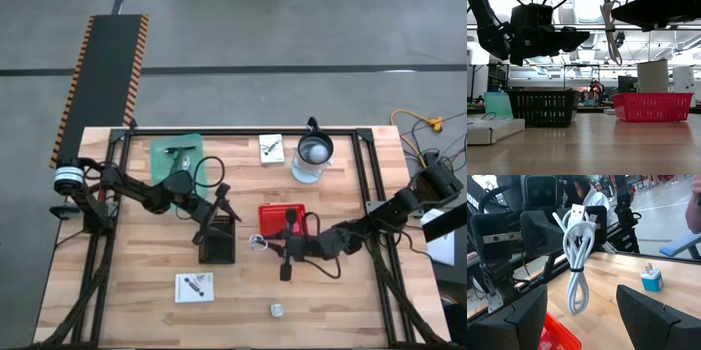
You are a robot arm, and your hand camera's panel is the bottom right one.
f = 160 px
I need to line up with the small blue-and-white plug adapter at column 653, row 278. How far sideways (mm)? Just about 155 millimeters right.
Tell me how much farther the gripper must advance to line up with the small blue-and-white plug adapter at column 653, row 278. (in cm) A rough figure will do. About 18 centimeters, forward only.
